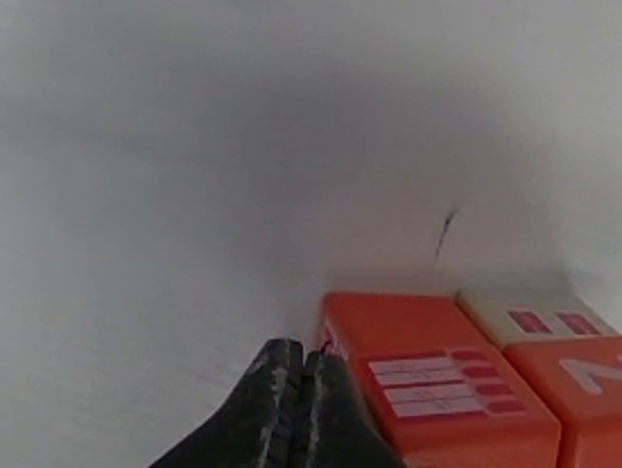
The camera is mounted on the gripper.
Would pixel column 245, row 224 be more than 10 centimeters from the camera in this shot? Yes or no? yes
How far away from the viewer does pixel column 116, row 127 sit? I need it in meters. 0.168 meters
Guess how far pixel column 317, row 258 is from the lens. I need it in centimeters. 18.7 centimeters
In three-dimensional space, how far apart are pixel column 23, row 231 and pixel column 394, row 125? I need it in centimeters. 7.5 centimeters
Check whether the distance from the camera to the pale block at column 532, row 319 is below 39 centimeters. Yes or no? yes
